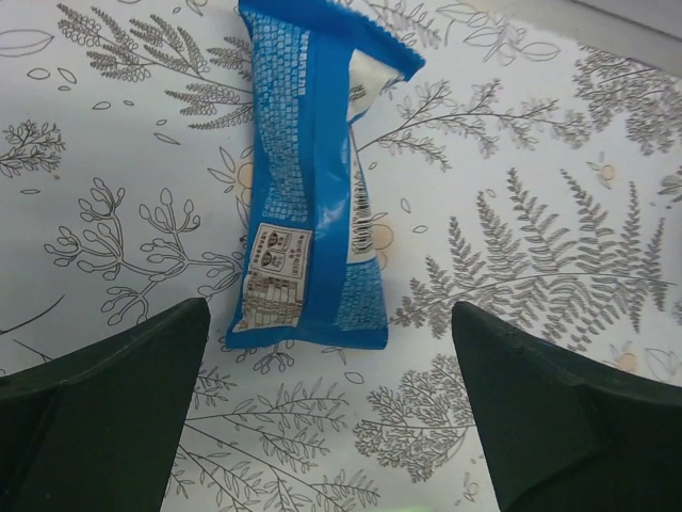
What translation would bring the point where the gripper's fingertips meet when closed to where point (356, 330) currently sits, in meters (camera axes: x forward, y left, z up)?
(0.010, -0.010, -0.009)

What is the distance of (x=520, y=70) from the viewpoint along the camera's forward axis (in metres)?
0.19

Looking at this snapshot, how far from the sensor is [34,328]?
147 mm

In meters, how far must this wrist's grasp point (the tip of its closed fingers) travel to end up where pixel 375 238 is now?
0.04

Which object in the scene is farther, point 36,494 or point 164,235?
point 164,235

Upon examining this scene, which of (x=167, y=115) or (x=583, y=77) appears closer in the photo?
(x=167, y=115)

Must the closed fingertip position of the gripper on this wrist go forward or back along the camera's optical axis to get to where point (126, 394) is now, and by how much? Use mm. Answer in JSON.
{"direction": "back", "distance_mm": 58}

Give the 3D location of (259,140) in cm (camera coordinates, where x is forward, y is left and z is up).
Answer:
(15.3, 2.7, 4.4)

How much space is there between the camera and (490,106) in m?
0.19

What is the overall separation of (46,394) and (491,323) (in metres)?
0.10

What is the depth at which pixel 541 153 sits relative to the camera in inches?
7.67

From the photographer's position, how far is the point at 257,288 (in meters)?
0.15

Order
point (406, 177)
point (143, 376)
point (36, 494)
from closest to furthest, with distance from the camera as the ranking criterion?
point (36, 494), point (143, 376), point (406, 177)

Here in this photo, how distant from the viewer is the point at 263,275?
0.15 m

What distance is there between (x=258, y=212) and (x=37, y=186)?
0.253 ft

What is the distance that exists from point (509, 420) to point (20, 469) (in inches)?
3.90

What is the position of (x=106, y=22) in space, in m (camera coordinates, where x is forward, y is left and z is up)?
(0.146, 0.080, 0.084)

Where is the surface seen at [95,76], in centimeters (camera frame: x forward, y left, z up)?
(14.7, 8.4, 6.5)

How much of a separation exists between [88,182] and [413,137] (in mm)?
128

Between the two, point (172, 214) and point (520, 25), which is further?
point (520, 25)

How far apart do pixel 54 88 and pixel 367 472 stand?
19.4cm

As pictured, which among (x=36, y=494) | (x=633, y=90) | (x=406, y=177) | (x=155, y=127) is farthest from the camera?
(x=633, y=90)

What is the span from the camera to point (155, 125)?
15.3cm

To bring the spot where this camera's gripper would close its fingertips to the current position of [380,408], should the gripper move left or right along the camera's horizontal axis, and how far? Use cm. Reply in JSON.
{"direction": "right", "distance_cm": 2.3}

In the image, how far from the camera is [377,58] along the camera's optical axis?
0.461 ft

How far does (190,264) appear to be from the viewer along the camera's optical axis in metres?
0.16

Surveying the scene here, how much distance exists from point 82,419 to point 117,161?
0.10 metres
